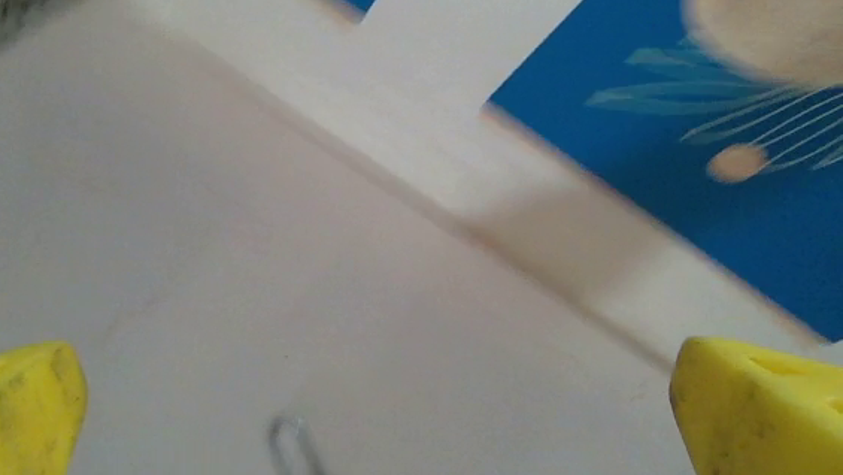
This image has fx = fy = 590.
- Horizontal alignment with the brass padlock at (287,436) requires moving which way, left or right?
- left
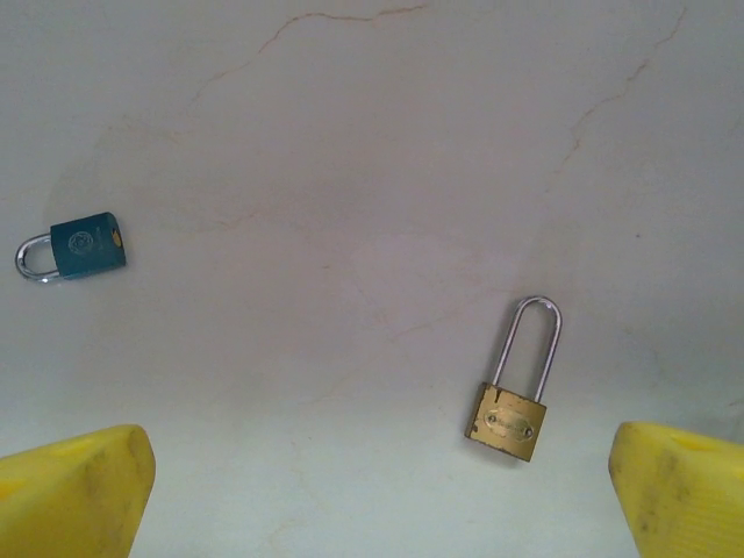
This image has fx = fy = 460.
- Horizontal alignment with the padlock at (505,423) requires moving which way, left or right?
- right
